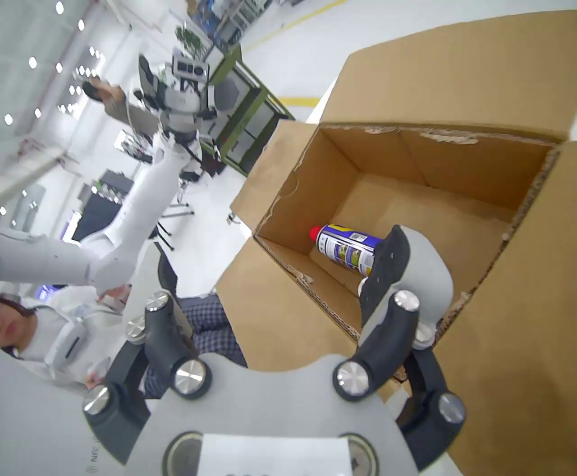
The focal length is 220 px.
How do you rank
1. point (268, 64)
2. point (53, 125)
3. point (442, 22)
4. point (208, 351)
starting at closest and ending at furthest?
point (208, 351)
point (442, 22)
point (268, 64)
point (53, 125)

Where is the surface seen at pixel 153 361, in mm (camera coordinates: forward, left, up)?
(65, 37, -40)

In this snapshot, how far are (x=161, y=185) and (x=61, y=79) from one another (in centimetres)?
662.1

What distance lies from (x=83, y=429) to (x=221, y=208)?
7.494 ft

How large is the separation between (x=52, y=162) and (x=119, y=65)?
103.95 inches

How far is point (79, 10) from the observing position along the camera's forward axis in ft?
12.920

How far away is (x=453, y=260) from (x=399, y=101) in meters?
0.225

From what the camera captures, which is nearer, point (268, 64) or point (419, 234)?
point (419, 234)

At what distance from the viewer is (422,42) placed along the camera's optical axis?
0.232 meters

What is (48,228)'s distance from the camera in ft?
13.532

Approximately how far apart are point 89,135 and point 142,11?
3032 mm

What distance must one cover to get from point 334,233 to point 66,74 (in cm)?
695.9

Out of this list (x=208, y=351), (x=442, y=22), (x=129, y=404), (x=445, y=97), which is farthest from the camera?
(x=442, y=22)

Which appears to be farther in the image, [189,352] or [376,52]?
[376,52]

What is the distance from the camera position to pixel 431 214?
327 mm

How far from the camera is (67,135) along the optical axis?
4522mm

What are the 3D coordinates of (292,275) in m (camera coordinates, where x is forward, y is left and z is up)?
(0.299, -0.021, -0.063)

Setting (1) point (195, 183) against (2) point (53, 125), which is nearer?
(1) point (195, 183)

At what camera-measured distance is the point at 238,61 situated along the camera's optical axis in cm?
140.1

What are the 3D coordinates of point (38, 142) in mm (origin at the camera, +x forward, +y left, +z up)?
(4322, 5108, 1908)

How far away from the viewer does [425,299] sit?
74 millimetres

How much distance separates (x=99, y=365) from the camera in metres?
0.766

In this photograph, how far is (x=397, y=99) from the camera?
250 mm
